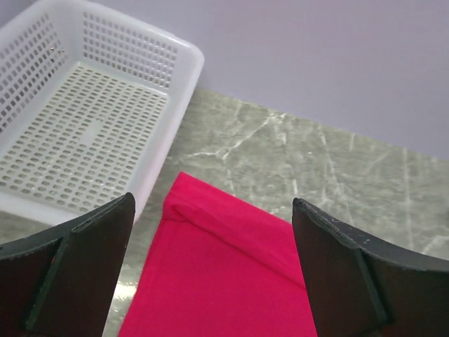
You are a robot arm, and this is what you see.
Question: How far does the hand have to reach forward to get level with the white basket at x=97, y=83?
Answer: 35.0 cm

Question: With respect to the gripper, is the white basket at x=97, y=83 located on the left or on the right?
Answer: Left

